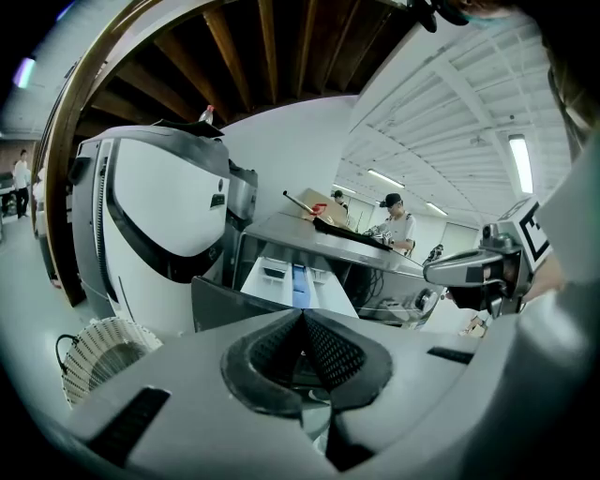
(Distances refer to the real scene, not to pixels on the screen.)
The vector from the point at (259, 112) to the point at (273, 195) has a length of 3.1ft.
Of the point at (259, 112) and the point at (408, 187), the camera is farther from the point at (408, 187).
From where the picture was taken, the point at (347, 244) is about 1.3ft away.
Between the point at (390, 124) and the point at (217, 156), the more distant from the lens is the point at (390, 124).
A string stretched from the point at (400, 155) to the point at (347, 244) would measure 10.2ft.
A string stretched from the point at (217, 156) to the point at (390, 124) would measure 8.2ft.
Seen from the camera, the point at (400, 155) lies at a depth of 7.3ft.
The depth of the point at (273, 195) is 5.0ft.
